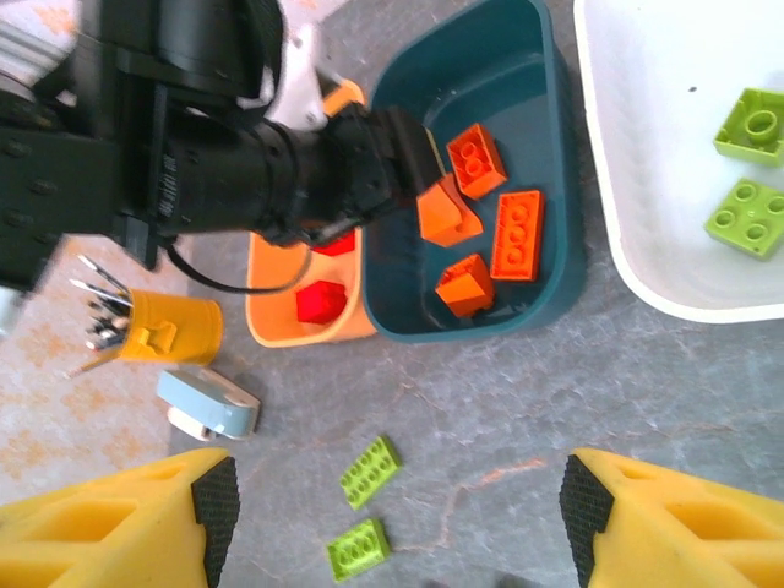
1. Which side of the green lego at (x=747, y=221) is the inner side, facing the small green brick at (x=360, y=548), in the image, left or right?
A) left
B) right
A
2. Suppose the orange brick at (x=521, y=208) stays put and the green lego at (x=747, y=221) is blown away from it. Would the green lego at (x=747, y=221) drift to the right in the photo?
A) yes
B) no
A
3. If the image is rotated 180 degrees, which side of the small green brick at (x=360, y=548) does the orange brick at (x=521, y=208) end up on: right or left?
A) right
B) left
B
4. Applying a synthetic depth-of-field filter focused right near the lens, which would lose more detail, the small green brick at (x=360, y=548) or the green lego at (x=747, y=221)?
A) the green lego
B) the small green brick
B
